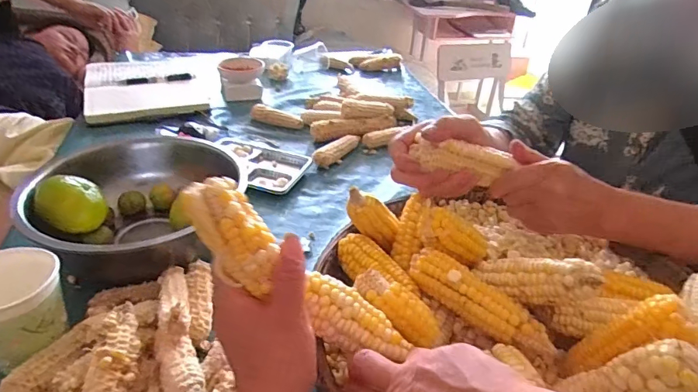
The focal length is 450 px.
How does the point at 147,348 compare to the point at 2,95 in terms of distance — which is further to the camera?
the point at 2,95

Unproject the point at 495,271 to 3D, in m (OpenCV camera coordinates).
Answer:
(0.131, 0.067, 0.400)

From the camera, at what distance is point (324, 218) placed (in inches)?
22.97

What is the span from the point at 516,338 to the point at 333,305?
0.151 metres

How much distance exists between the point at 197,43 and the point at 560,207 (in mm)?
1740

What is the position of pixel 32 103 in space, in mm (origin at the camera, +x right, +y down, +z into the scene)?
(-950, -278, 1351)

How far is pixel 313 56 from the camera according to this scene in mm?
1056

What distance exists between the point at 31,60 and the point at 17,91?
0.326 feet

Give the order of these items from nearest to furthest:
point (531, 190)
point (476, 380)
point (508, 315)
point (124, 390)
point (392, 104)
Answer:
point (476, 380) < point (124, 390) < point (508, 315) < point (531, 190) < point (392, 104)

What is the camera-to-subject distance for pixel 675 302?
0.315 meters

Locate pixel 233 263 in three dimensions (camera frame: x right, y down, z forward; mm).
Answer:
(-70, 41, 274)

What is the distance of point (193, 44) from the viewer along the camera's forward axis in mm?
1818

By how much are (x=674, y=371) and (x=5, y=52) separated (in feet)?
5.210

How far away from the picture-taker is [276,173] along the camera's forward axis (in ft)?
2.109

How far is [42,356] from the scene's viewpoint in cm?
33.9

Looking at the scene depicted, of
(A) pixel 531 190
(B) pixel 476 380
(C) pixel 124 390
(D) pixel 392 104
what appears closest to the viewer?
(B) pixel 476 380

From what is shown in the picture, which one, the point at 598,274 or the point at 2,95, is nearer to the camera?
the point at 598,274

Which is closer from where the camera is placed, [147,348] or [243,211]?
[243,211]

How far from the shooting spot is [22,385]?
32.8cm

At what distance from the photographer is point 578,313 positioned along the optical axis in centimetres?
37.2

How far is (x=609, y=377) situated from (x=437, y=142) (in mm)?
230

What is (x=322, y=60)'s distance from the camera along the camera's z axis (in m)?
1.049

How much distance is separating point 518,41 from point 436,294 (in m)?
2.069
